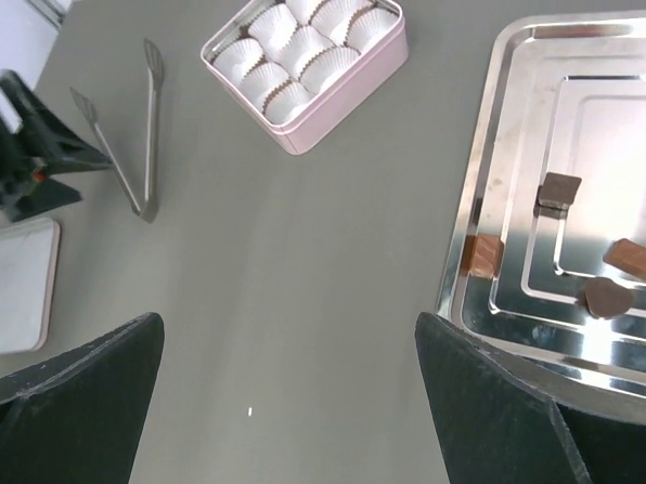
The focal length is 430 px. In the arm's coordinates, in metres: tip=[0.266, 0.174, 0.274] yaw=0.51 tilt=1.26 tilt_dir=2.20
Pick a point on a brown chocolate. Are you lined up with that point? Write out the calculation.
Brown chocolate: pixel (557, 190)
Spot straight below the gripper: (394, 385)
Error right in the image ≈ 0.155 m
Error up in the image ≈ 0.155 m
Image right, in the arm's axes = (cos(yaw), sin(yaw)) = (cos(0.51), sin(0.51)) = (0.873, 0.488)
Image up, in the arm's axes = (-sin(yaw), cos(yaw)) = (-0.488, 0.873)
Move = error right * image right + error up * image up = 0.155 * (0.873, 0.488) + 0.155 * (-0.488, 0.873) = (0.060, 0.211) m
New position = tip + move = (0.266, 0.174) + (0.060, 0.211) = (0.326, 0.385) m
Distance to move = sqrt(0.060^2 + 0.211^2) = 0.219 m
Lined up (within 0.02 m)? 0.219 >= 0.02, so no
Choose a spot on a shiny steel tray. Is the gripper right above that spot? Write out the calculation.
Shiny steel tray: pixel (563, 110)
Spot straight below the gripper: (394, 385)
Error right in the image ≈ 0.180 m
Error up in the image ≈ 0.243 m
Image right, in the arm's axes = (cos(yaw), sin(yaw)) = (cos(0.51), sin(0.51)) = (0.873, 0.488)
Image up, in the arm's axes = (-sin(yaw), cos(yaw)) = (-0.488, 0.873)
Move = error right * image right + error up * image up = 0.180 * (0.873, 0.488) + 0.243 * (-0.488, 0.873) = (0.039, 0.300) m
New position = tip + move = (0.266, 0.174) + (0.039, 0.300) = (0.305, 0.474) m
Distance to move = sqrt(0.039^2 + 0.300^2) = 0.303 m
Lined up (within 0.02 m)? 0.303 >= 0.02, so no
